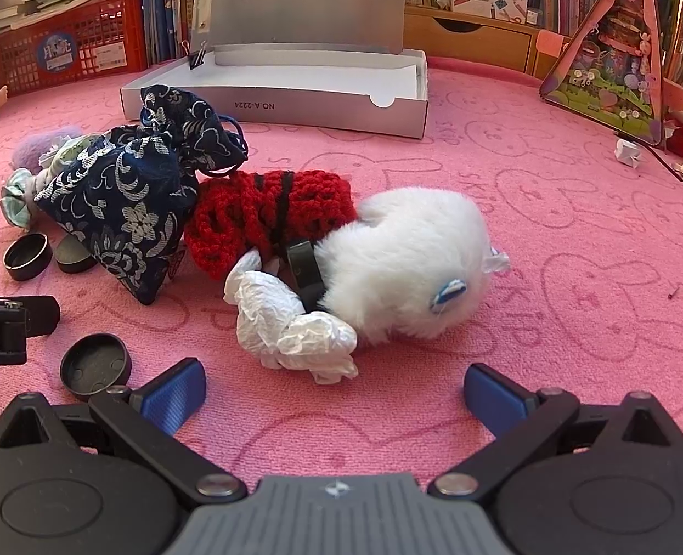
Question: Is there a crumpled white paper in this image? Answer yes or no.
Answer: Yes.

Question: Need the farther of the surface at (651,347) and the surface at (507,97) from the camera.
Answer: The surface at (507,97).

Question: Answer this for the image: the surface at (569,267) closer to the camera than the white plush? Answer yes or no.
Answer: No.

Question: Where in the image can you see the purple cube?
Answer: I can't answer that: there isn't a purple cube in the photo.

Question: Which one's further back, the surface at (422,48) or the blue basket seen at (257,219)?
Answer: I can't tell, because I don't see any blue basket.

